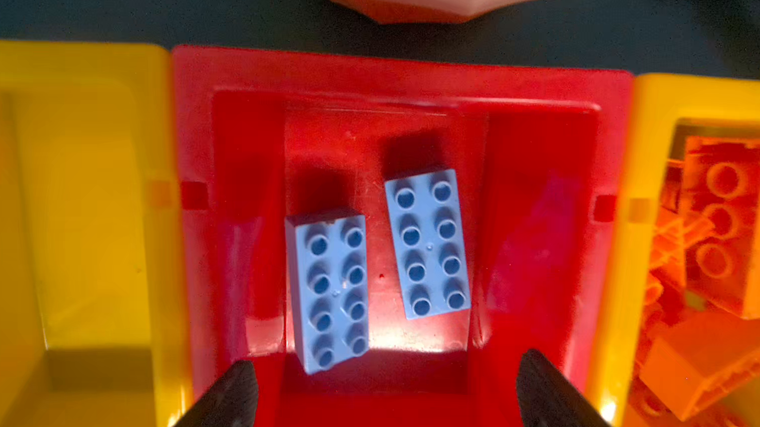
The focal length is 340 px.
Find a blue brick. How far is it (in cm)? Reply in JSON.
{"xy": [421, 197], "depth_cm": 15.0}
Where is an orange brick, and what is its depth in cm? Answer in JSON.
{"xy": [715, 352], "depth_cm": 13.6}
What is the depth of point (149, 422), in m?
0.164
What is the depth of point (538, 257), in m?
0.122
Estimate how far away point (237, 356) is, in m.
0.108
